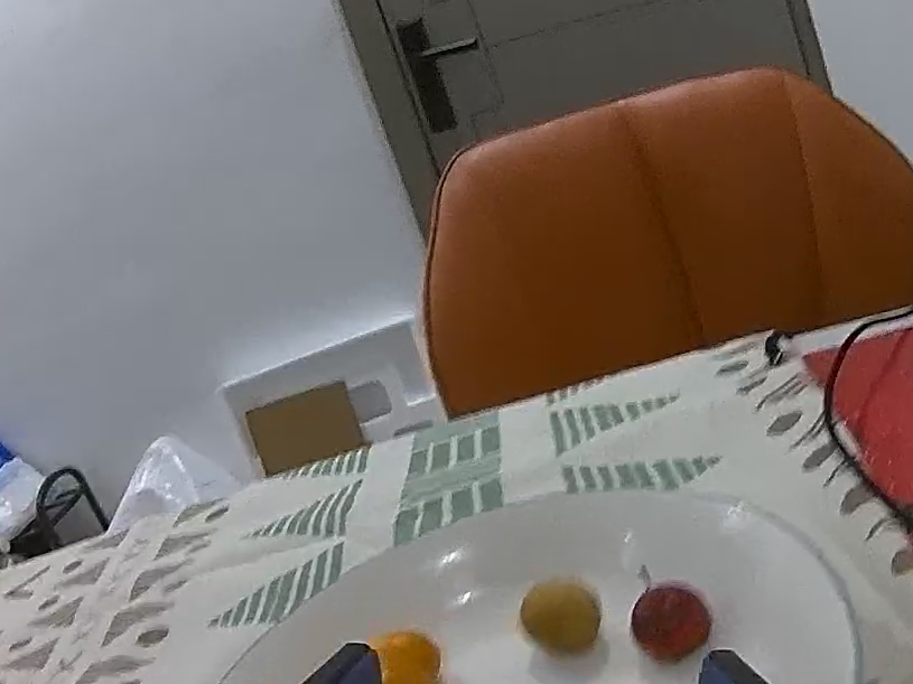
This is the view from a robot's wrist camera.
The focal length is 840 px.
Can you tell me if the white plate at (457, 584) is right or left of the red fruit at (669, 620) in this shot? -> left
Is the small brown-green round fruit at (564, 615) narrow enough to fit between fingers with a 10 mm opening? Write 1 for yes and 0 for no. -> 0
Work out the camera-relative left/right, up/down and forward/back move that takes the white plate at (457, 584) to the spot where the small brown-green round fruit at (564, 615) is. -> 38 mm right; 5 mm down; 32 mm back
